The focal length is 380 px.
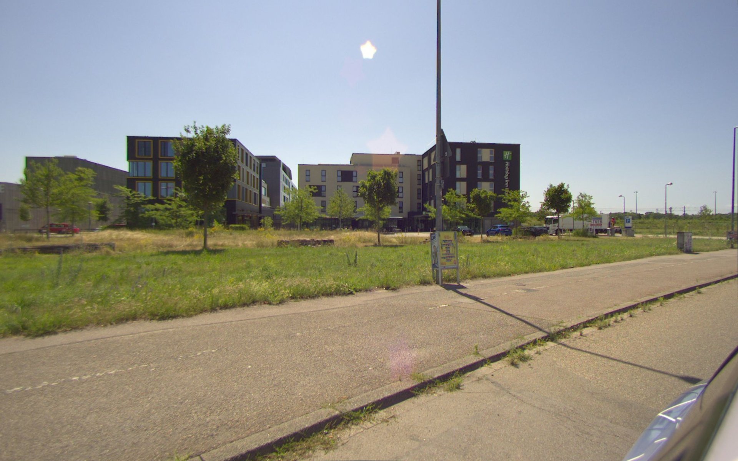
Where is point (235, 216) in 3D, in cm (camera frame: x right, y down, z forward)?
(-2240, -168, 6635)

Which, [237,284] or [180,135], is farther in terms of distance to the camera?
[180,135]

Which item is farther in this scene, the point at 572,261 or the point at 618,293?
the point at 572,261

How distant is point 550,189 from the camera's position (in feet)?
133

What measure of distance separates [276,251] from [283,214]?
2737 cm

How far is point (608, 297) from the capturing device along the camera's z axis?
762 cm

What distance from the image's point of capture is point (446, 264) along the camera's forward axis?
30.1 feet

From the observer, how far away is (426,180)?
79272 millimetres

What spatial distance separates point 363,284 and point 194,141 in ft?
51.1

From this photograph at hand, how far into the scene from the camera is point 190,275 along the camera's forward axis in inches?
376

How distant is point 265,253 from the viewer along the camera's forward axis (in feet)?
55.7

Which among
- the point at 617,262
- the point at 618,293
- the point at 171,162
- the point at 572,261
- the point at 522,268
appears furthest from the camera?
the point at 171,162

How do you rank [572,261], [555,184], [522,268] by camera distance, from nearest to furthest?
1. [522,268]
2. [572,261]
3. [555,184]

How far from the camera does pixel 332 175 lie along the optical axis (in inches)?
3052

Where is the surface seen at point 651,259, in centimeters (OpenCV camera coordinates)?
(1205, 136, 1600)

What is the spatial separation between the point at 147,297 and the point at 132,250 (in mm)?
13331

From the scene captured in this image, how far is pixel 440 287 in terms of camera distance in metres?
8.52

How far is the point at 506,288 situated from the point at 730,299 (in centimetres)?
443

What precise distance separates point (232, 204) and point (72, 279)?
199ft

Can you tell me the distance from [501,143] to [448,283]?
2677 inches

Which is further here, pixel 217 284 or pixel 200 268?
pixel 200 268

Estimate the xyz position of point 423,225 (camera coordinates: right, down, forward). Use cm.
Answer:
(1184, -18, 7625)

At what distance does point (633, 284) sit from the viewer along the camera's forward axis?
9257 mm
